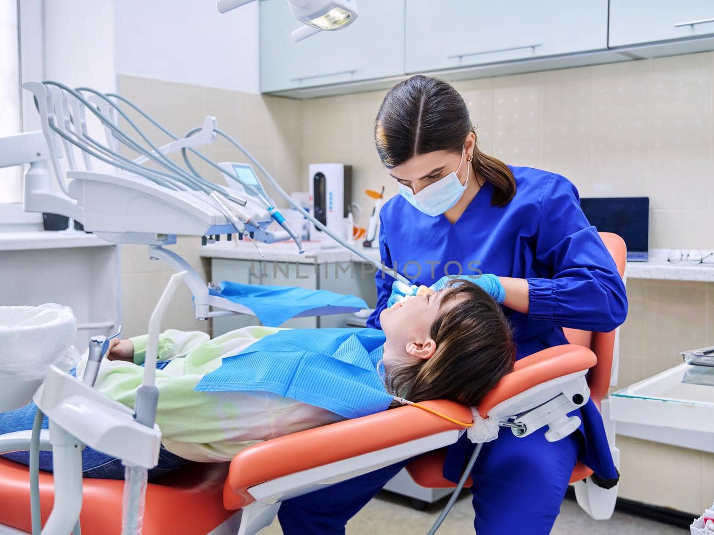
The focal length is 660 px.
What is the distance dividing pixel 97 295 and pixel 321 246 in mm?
891

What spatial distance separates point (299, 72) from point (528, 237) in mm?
1938

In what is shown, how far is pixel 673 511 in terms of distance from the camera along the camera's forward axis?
232cm

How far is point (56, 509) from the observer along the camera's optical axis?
78 centimetres

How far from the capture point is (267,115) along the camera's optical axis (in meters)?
3.27

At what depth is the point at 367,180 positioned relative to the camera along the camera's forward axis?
10.5 ft

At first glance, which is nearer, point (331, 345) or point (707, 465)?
point (331, 345)

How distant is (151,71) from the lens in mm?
2753

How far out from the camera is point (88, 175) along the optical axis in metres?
1.37

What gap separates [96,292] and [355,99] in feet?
4.97

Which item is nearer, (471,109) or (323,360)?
(323,360)

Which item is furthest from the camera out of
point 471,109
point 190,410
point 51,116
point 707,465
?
point 471,109

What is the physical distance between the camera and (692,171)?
7.59 feet

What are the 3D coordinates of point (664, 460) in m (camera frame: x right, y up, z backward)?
(1.10, -0.69, -2.35)

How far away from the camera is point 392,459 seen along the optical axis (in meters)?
0.96

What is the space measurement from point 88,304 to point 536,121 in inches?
74.8

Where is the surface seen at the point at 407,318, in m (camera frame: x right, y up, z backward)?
(0.10, -0.10, -1.31)

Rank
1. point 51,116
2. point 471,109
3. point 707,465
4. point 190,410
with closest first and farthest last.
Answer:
point 190,410, point 51,116, point 707,465, point 471,109

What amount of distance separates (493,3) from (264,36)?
1223mm

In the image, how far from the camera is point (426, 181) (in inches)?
56.0

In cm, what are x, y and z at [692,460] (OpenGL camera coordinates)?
(117, -68, -229)

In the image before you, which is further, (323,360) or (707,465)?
(707,465)

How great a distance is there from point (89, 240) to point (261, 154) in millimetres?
1127
